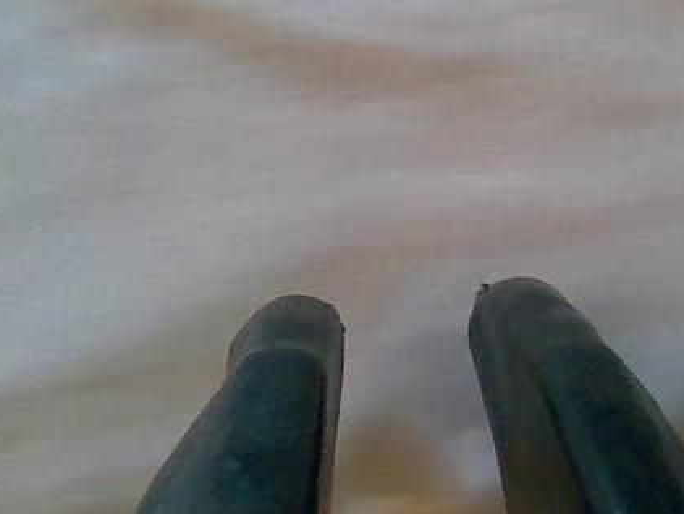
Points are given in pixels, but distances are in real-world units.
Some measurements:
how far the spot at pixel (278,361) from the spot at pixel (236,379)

about 0.5 cm

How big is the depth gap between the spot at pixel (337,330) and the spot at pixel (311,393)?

about 2.2 cm

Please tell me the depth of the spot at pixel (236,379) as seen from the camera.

about 7.0 cm

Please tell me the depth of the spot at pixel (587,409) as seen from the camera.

about 6.1 cm

